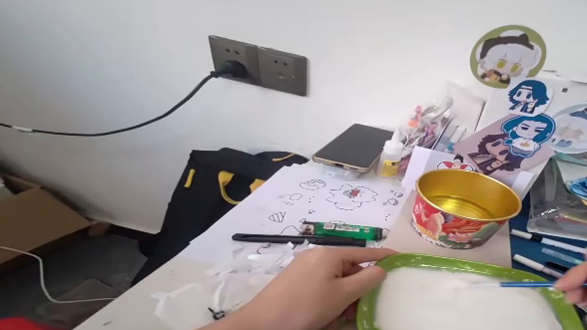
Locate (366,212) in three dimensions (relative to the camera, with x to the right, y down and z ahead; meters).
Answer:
(0.083, 0.075, 0.377)

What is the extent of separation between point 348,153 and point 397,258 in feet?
0.870

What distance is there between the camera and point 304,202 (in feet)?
1.314

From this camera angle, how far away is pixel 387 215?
369 mm

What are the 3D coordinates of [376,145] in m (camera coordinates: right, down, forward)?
(0.127, -0.045, 0.510)

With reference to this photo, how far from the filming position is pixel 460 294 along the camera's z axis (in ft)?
0.710

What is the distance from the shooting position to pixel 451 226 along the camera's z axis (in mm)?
258

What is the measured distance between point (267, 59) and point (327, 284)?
0.545 m

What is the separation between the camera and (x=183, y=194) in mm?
813

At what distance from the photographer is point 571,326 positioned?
16.7 cm

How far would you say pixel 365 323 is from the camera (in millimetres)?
200

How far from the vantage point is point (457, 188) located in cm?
31.2

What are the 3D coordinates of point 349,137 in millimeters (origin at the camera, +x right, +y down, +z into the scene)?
(85, -58, 509)

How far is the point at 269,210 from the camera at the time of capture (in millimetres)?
389
